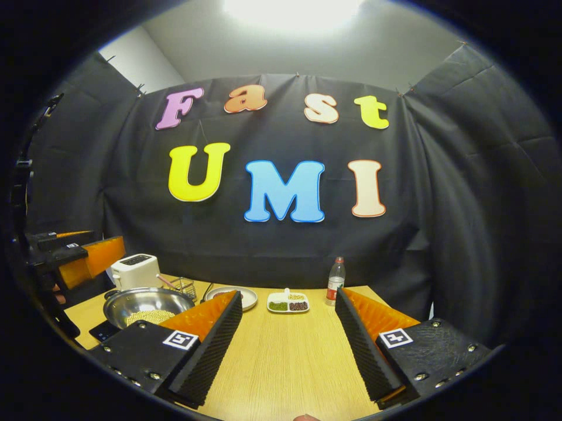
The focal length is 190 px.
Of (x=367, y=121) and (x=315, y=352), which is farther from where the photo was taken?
(x=367, y=121)

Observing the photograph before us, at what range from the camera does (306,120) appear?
0.782 meters

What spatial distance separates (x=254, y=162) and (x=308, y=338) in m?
0.781

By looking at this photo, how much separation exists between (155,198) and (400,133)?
1.317 metres

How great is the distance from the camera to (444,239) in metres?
0.551

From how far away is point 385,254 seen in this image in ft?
2.383

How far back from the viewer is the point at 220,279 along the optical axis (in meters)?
0.802

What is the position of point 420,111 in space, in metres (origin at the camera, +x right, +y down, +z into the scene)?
(0.727, -0.608, 0.651)

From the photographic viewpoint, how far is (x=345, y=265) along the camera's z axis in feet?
2.460

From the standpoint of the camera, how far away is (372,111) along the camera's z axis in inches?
29.80

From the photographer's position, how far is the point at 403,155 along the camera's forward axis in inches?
28.98

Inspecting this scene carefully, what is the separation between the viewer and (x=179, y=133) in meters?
0.806

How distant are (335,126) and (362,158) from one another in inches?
8.41

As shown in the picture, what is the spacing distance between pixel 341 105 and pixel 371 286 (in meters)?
1.008

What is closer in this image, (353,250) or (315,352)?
(315,352)

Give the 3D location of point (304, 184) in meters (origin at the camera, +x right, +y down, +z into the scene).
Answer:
(0.099, -0.125, 0.777)

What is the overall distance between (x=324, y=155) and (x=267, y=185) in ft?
0.962

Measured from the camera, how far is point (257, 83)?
79.7cm

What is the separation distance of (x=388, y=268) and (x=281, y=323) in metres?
0.550

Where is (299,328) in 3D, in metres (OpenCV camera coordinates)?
(0.053, 0.410, 0.468)

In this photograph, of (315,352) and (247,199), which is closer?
(315,352)
